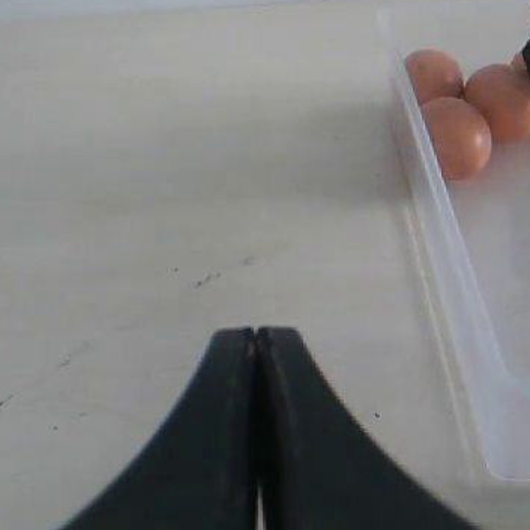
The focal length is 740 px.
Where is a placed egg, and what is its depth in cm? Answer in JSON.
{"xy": [458, 132], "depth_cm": 40.8}
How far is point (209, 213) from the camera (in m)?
0.418
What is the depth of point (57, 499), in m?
0.279
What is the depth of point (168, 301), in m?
0.364
